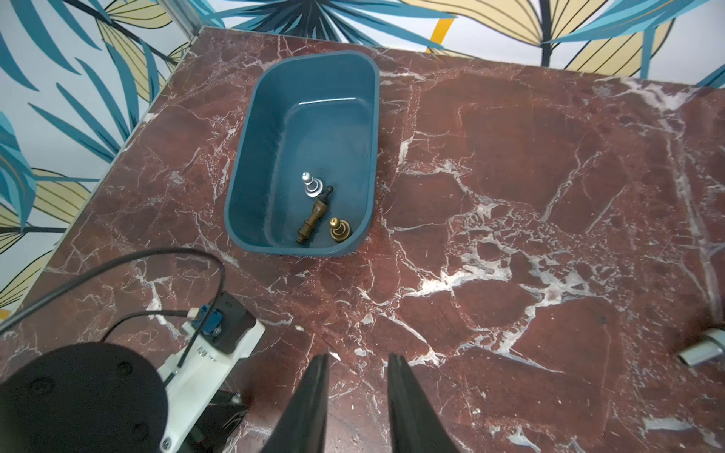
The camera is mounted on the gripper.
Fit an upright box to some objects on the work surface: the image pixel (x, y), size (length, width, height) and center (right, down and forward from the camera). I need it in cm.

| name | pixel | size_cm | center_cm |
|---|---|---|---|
| blue plastic bin | [317, 114] | [24.3, 15.9, 6.2] | [-6.4, -8.2, 32.0] |

